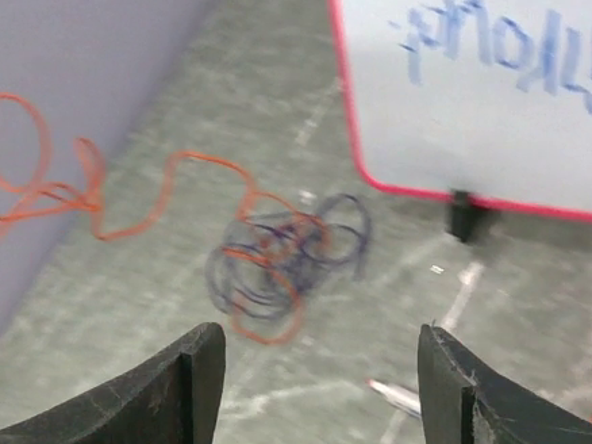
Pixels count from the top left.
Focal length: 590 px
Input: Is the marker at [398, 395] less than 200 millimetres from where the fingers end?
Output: No
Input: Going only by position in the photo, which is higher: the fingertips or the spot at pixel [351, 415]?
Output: The fingertips
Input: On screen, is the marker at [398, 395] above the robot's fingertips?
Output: No
